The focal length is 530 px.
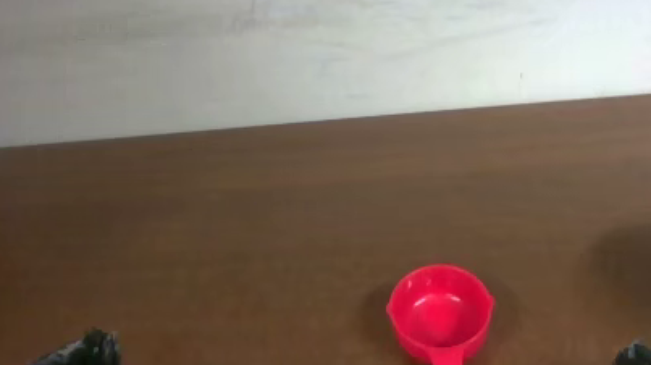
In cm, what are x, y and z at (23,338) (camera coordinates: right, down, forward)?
(-20.2, 10.5, 37.0)

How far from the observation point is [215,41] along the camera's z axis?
1.957 ft

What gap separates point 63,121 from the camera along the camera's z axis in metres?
0.664

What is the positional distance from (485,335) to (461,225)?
0.136 m

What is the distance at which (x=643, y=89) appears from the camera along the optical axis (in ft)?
1.863

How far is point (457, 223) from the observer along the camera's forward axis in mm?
409

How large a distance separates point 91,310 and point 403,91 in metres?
0.387

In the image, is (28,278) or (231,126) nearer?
(28,278)

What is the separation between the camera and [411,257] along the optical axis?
0.382m

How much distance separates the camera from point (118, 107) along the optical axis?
2.127 ft

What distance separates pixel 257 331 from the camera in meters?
0.341

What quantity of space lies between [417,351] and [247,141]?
373 mm

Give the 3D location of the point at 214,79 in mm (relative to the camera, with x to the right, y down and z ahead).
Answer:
(-127, -118, 619)

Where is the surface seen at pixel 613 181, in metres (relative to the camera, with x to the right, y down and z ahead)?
(0.245, -0.001, 0.426)

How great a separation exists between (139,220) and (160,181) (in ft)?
0.221

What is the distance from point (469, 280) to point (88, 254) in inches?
12.28

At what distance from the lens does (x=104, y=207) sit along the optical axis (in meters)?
0.514

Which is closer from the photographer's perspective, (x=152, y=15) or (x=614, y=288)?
(x=614, y=288)

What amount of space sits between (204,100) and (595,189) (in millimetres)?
436

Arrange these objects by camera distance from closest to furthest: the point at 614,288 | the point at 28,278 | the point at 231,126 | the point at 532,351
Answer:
1. the point at 532,351
2. the point at 614,288
3. the point at 28,278
4. the point at 231,126

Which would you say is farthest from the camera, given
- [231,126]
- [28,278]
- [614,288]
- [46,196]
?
[231,126]

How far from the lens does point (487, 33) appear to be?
22.01 inches

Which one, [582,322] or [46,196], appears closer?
[582,322]
